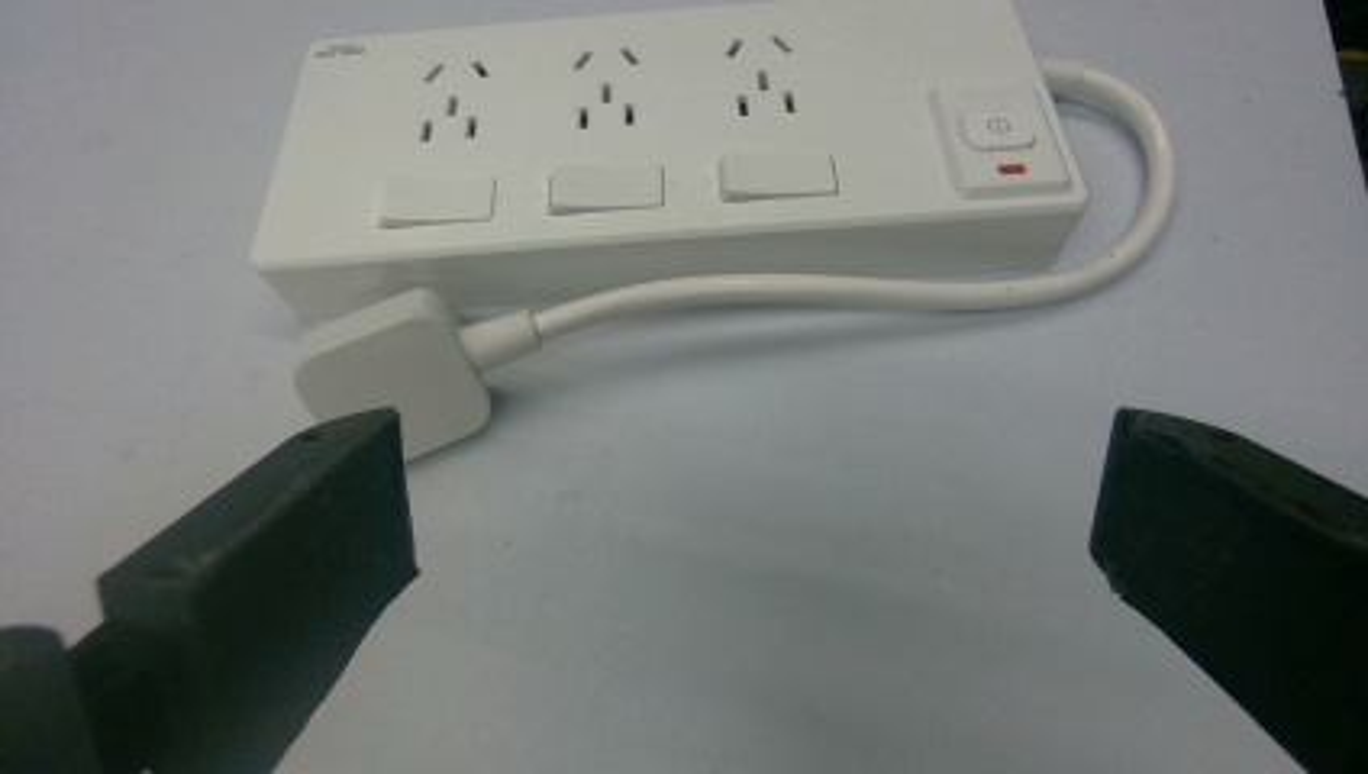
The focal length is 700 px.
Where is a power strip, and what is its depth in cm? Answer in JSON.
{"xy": [540, 162], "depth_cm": 18.6}
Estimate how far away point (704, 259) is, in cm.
18.0
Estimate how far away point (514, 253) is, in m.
0.176
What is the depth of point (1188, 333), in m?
0.181
